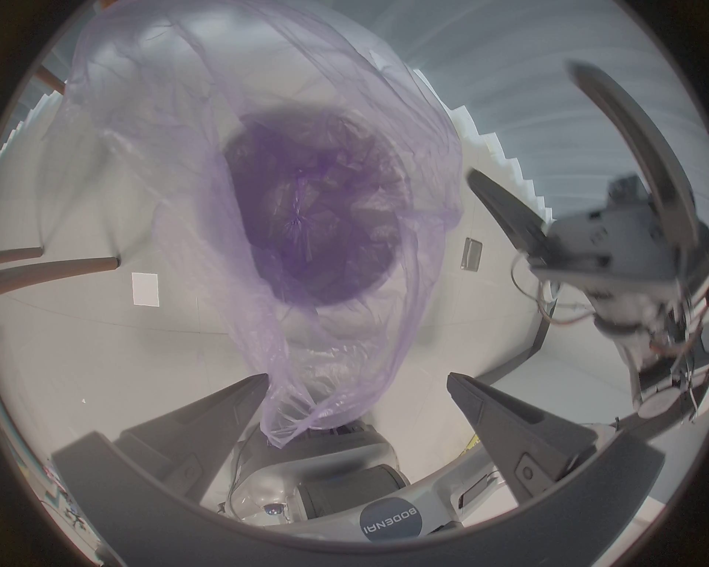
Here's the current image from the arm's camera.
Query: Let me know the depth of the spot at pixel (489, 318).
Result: 82.7 cm
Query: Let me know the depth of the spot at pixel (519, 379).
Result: 92.2 cm
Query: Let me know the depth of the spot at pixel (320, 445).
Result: 35.2 cm
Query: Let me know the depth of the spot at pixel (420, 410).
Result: 77.7 cm
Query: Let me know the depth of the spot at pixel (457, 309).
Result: 68.4 cm
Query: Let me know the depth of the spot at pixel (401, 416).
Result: 72.8 cm
